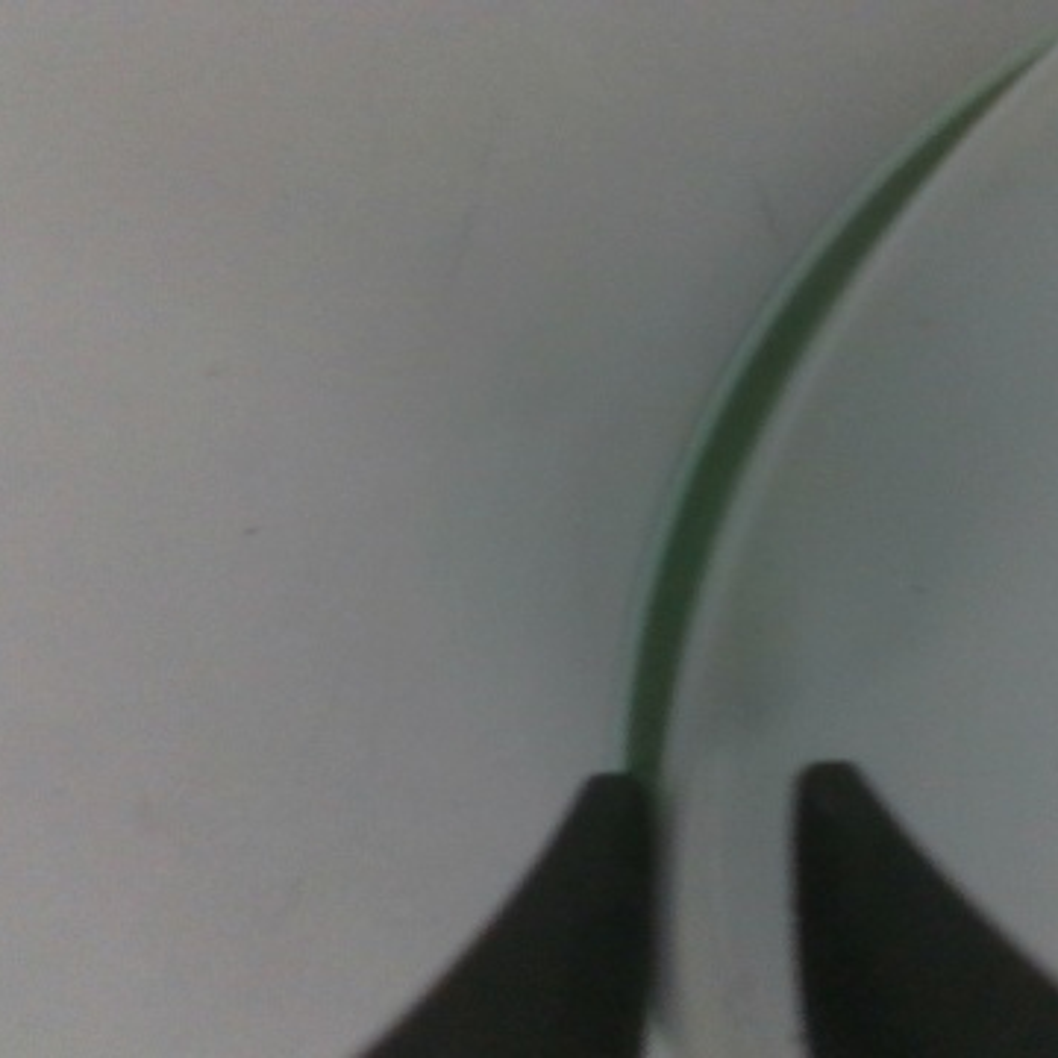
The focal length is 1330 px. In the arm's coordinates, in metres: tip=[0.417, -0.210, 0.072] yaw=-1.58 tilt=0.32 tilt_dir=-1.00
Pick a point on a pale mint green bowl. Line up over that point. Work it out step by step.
Pale mint green bowl: at (700, 504)
Going straight down, the gripper lands at: (618, 719)
Error right in the picture ~ 0.011 m
Error up in the picture ~ 0.026 m
Picture right, in the arm's axes = (cos(yaw), sin(yaw)) = (cos(-1.58), sin(-1.58)) = (-0.009, -1.000)
Picture up, in the arm's axes = (-sin(yaw), cos(yaw)) = (1.000, -0.009)
Move = error right * picture right + error up * picture up = 0.011 * (-0.009, -1.000) + 0.026 * (1.000, -0.009) = (0.026, -0.011) m
Goal = tip + move = (0.417, -0.210) + (0.026, -0.011) = (0.443, -0.221) m
Distance to move = sqrt(0.026**2 + (-0.011)**2) = 0.028 m
Lined up already (within 0.02 m)? 0.028 >= 0.02, so no
